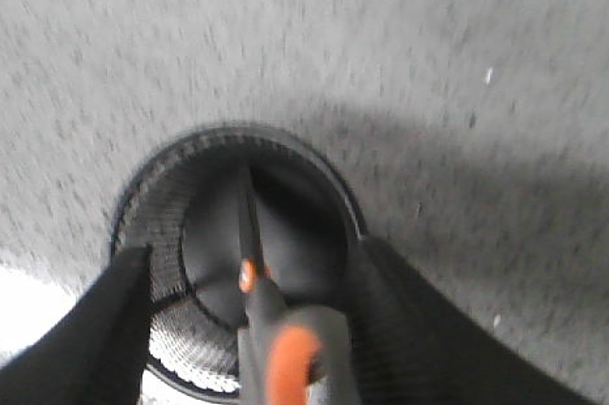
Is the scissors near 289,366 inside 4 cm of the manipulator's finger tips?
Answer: yes
